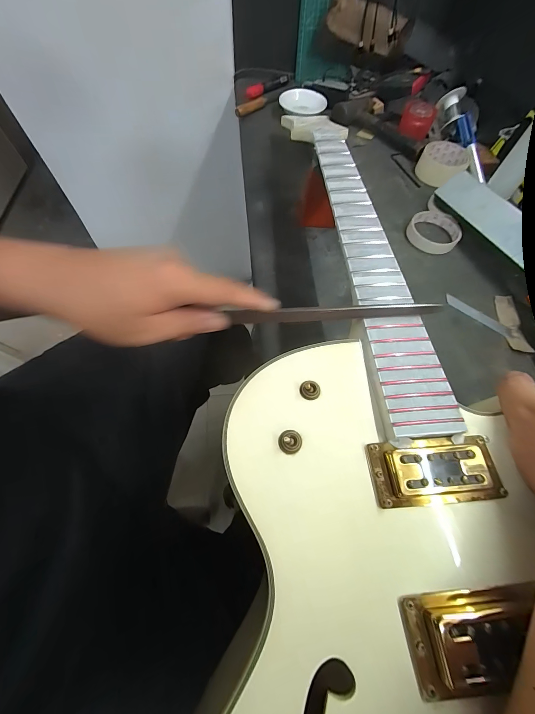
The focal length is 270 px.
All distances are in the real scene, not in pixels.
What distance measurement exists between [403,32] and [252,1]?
378 millimetres

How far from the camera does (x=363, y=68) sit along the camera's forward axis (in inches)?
27.06

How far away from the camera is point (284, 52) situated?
0.778 metres

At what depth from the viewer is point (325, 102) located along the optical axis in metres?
0.612

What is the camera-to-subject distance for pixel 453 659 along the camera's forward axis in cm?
15.1

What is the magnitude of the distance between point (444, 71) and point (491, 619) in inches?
37.74

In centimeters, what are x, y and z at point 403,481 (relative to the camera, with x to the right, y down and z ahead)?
(9.6, 8.7, 19.2)

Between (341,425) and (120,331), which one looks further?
(341,425)

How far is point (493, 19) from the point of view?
63.9 cm

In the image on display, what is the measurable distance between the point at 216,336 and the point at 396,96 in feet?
2.240

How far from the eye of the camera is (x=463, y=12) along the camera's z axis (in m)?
0.637

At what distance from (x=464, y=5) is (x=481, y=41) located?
9.9cm

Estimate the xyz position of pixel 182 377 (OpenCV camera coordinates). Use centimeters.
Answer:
(-17.7, 4.2, 56.9)

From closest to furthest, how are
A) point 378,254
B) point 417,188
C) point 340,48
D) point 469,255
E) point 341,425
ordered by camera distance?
1. point 341,425
2. point 378,254
3. point 469,255
4. point 417,188
5. point 340,48

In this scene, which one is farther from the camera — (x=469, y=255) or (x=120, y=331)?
(x=469, y=255)

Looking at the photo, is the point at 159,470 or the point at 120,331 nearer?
the point at 120,331

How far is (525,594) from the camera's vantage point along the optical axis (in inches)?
6.57

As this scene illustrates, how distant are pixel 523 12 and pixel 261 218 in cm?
81.9

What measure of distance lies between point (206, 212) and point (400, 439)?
98.6 centimetres

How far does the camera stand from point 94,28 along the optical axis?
0.696m

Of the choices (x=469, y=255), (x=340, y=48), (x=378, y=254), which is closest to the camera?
(x=378, y=254)

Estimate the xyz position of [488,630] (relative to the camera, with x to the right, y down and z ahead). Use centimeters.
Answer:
(12.5, 15.5, 15.4)

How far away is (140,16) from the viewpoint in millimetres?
678
